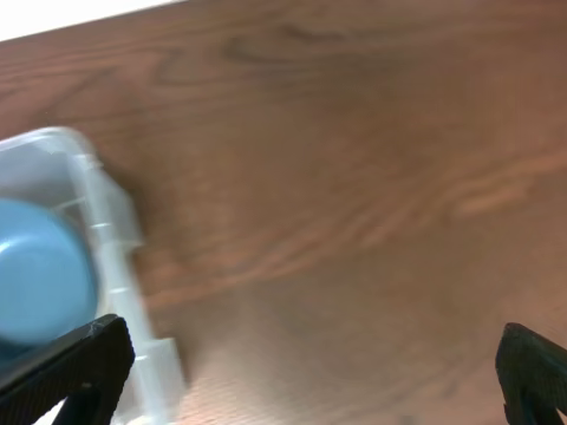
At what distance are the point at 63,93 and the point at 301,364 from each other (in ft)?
1.343

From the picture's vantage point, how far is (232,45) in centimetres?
47.0

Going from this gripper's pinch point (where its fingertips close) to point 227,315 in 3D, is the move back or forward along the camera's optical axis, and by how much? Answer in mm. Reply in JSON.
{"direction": "forward", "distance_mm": 319}

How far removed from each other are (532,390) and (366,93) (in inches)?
16.72

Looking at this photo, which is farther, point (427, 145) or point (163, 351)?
point (427, 145)

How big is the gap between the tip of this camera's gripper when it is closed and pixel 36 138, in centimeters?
31.6

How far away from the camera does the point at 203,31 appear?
47.3 cm

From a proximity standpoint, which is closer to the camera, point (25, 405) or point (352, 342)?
point (25, 405)

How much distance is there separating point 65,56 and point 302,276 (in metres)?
0.382

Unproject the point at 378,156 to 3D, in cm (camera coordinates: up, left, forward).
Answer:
(6.6, -11.2, 44.3)

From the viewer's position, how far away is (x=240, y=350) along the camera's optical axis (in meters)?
0.408

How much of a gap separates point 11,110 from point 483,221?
558 millimetres

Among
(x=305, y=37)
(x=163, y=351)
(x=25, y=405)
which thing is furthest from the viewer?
(x=305, y=37)

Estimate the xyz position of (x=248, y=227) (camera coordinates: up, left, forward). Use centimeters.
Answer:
(-1.6, 3.8, 43.0)

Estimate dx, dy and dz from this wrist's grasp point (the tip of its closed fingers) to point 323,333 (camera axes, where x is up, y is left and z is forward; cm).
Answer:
(-9.5, -3.7, 31.5)

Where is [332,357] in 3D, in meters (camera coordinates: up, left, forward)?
(-0.154, -0.053, 0.405)

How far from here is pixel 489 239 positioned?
1.391 ft

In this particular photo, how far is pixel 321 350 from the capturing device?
0.406 metres

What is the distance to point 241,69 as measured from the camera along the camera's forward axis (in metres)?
0.464

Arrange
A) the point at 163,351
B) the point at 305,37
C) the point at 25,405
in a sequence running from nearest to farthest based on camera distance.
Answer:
the point at 25,405
the point at 163,351
the point at 305,37

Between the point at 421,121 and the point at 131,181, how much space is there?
1.127ft

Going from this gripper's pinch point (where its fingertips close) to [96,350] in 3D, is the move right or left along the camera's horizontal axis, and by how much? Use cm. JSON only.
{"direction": "left", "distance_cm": 4.8}

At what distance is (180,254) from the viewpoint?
0.426 m

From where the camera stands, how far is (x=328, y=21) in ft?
1.559

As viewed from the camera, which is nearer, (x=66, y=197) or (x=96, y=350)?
(x=96, y=350)

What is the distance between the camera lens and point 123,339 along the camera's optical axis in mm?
100

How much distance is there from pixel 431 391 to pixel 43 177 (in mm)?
445
